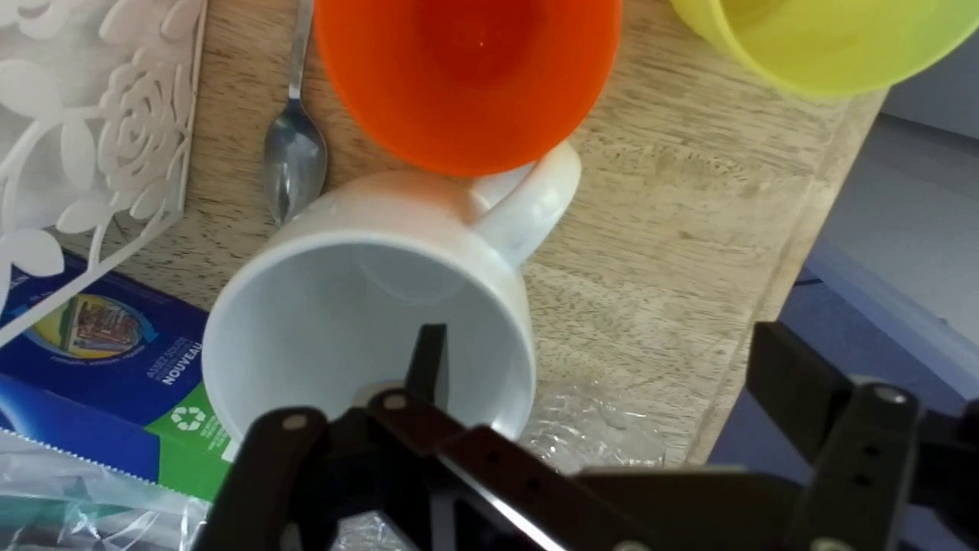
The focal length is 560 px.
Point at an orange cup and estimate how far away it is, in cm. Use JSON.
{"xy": [467, 77], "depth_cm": 22.2}
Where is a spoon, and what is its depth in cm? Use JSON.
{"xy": [294, 173], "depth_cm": 23.1}
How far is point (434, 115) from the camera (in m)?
0.182
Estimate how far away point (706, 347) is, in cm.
28.2
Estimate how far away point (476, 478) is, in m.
0.086
